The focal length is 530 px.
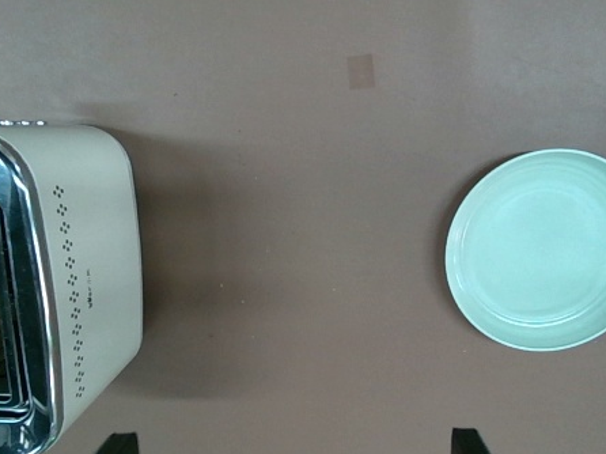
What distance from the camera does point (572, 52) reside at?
0.47 meters

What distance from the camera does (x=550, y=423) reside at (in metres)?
0.54

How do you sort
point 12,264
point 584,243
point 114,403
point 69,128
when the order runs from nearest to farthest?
1. point 12,264
2. point 69,128
3. point 584,243
4. point 114,403

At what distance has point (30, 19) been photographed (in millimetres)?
509

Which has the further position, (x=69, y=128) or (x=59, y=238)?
(x=69, y=128)

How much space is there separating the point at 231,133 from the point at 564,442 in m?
0.48

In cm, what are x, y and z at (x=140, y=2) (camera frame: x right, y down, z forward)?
(-14.9, -20.7, 49.7)

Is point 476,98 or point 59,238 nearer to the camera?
point 59,238

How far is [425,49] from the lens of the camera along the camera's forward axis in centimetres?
48.2

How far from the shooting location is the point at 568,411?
0.54m

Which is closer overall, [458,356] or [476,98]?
[476,98]

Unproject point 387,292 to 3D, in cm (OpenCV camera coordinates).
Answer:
(8.6, 6.7, 53.0)

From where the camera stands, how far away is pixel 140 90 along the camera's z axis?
0.51 meters

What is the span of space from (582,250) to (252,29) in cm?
37.9

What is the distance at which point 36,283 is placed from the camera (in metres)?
0.36

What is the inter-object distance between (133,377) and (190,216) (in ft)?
0.63

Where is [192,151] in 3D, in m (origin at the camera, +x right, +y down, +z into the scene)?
(-0.107, -0.073, 0.520)

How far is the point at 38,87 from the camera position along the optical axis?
52.1 cm

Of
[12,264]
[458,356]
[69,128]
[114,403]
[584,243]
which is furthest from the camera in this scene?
[114,403]

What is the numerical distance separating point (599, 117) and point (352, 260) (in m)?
0.27

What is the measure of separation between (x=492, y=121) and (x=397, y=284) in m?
0.18

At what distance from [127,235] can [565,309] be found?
42.9cm

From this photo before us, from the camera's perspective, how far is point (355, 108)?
19.62 inches
